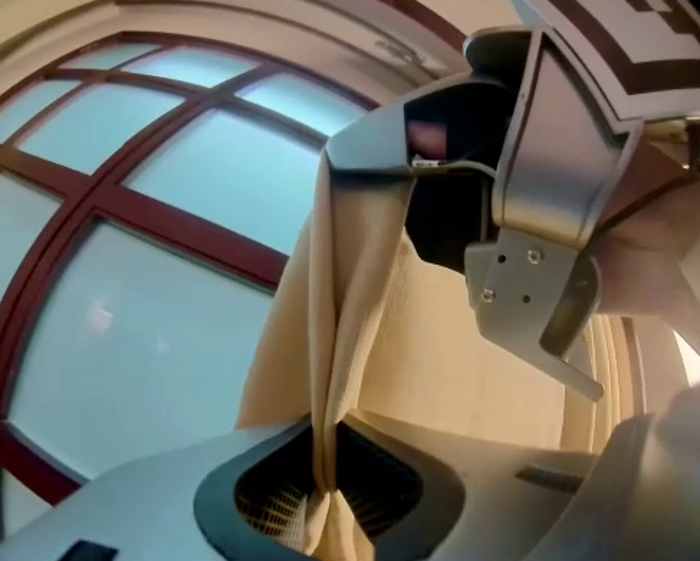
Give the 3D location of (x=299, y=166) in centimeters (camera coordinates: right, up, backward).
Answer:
(-6.5, 15.6, -27.5)

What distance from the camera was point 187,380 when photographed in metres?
0.127

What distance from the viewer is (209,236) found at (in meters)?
0.179

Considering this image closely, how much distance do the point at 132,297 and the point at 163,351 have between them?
0.055 meters

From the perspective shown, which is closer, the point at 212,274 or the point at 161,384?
the point at 161,384

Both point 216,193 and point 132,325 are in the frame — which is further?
point 216,193

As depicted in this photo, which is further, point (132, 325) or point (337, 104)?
point (337, 104)

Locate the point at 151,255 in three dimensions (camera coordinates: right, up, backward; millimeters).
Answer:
(-173, 27, -147)

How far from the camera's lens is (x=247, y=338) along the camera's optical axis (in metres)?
0.163

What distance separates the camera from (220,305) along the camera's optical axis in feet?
0.534

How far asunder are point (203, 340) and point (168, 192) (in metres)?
0.161

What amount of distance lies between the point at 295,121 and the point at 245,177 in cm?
17.2

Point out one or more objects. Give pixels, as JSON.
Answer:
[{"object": "curtain", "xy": [342, 314]}]

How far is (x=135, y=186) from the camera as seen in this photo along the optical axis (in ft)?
0.519

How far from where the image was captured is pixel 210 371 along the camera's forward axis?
0.138 metres

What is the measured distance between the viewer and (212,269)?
0.170 meters

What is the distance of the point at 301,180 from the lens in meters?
0.265

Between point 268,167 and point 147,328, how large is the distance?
225 mm
